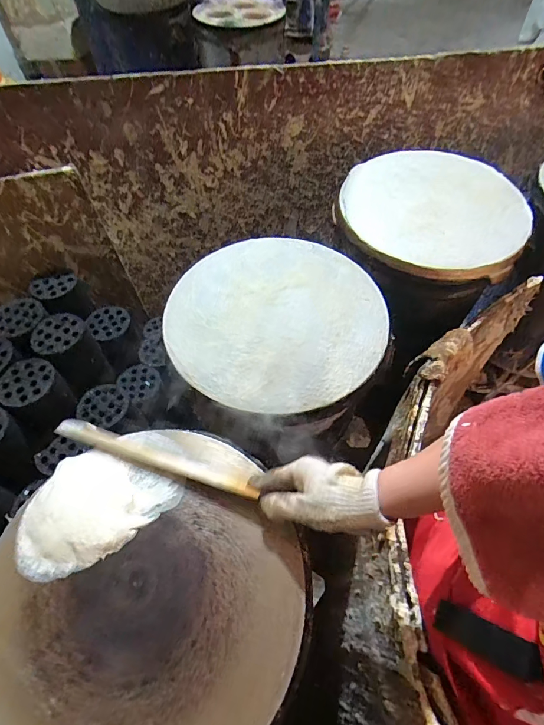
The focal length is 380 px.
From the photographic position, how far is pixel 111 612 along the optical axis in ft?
1.407

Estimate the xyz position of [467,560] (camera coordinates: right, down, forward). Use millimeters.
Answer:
(125, 128, 246)

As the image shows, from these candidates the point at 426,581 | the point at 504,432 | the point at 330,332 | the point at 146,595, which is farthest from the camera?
the point at 330,332

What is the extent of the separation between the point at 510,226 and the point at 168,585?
3.039 ft

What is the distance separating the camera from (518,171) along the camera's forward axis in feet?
3.845

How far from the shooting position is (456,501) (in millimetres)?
239

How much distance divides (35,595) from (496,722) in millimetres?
509

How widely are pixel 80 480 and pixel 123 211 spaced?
876mm

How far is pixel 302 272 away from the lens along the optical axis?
715 millimetres

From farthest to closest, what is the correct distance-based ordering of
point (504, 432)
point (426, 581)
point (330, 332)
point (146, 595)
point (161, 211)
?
point (161, 211) > point (330, 332) > point (426, 581) > point (146, 595) > point (504, 432)

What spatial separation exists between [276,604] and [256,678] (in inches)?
2.71

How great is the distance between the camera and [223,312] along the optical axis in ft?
2.178

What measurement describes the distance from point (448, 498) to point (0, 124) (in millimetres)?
1198

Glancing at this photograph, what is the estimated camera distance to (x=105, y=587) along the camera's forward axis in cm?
44.3

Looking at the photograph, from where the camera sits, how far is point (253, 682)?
39.9 cm

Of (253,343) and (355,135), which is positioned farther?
(355,135)

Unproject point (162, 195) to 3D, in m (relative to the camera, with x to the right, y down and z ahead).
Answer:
(-0.317, -0.484, 1.105)

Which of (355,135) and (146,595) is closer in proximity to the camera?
(146,595)

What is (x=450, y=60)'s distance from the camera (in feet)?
2.888

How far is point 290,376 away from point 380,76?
804 millimetres

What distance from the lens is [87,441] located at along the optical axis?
543mm

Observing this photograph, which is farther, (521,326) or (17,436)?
(521,326)

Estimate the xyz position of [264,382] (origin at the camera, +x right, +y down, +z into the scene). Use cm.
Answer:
(-1.1, 3.1, 58.8)
